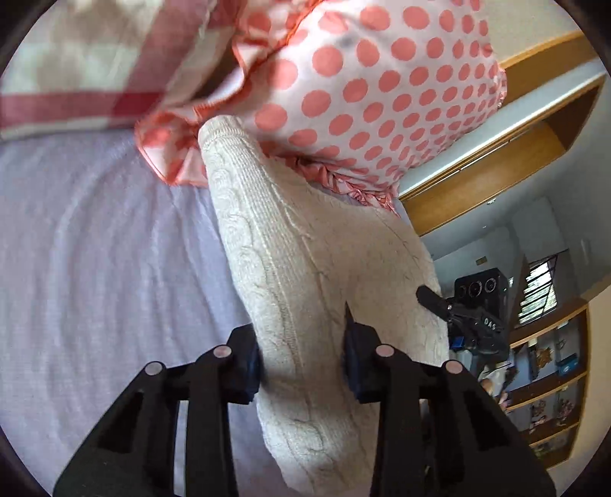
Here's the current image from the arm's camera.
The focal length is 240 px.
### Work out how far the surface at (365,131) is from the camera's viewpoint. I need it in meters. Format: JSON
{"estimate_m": 0.23}

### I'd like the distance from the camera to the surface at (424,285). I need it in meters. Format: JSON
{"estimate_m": 0.20}

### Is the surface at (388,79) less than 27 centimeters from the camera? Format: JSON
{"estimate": true}

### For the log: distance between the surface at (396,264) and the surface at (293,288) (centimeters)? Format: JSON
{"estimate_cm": 13}

